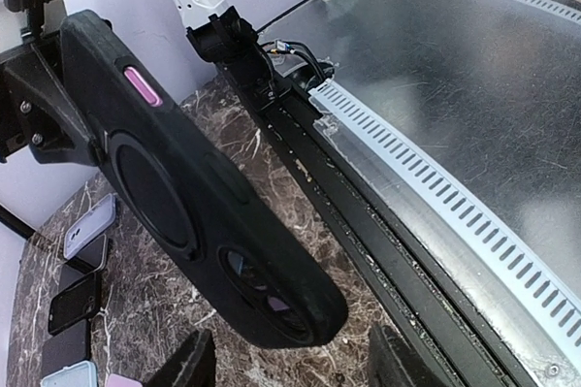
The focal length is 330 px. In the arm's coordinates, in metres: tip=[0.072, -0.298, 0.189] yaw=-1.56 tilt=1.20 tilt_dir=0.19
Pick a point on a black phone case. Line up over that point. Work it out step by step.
Black phone case: pixel (140, 123)
Going straight down, the gripper lands at: (392, 380)
Error right in the image ≈ -0.021 m
Error up in the image ≈ 0.051 m
Image right, in the arm's axes = (cos(yaw), sin(yaw)) = (cos(-1.56), sin(-1.56)) = (0.011, -1.000)
Image up, in the arm's axes = (-sin(yaw), cos(yaw)) = (1.000, 0.011)
Move = error right × image right + error up × image up = -0.021 × (0.011, -1.000) + 0.051 × (1.000, 0.011) = (0.051, 0.022) m
Target = tip + move = (0.072, -0.298) + (0.051, 0.022) = (0.123, -0.276) m
Distance to move = √(0.051² + 0.022²) = 0.056 m
Lined up before the move (within 0.02 m)? 0.056 ≥ 0.02, so no
